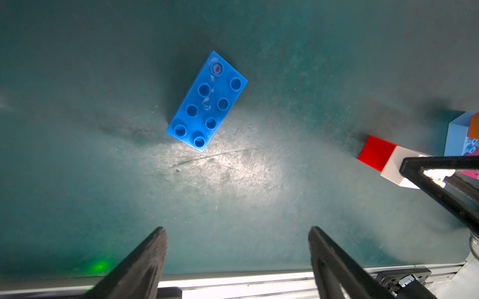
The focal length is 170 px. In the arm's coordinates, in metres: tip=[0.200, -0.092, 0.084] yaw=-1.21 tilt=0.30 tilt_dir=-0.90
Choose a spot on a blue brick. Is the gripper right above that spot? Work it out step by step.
Blue brick: pixel (218, 85)
Spot straight below the gripper: (216, 172)
Error right in the picture ~ 0.002 m
Error up in the picture ~ 0.076 m
Picture right, in the arm's axes = (cos(yaw), sin(yaw)) = (cos(-1.21), sin(-1.21)) = (0.353, -0.936)
Picture up, in the arm's axes = (-sin(yaw), cos(yaw)) = (0.936, 0.353)
Move = error right * picture right + error up * picture up = 0.002 * (0.353, -0.936) + 0.076 * (0.936, 0.353) = (0.072, 0.025) m
Goal = tip + move = (0.200, -0.092) + (0.072, 0.025) = (0.272, -0.067) m
Length of the move = sqrt(0.072**2 + 0.025**2) = 0.076 m
Lined up (within 0.02 m)? 0.076 >= 0.02, so no
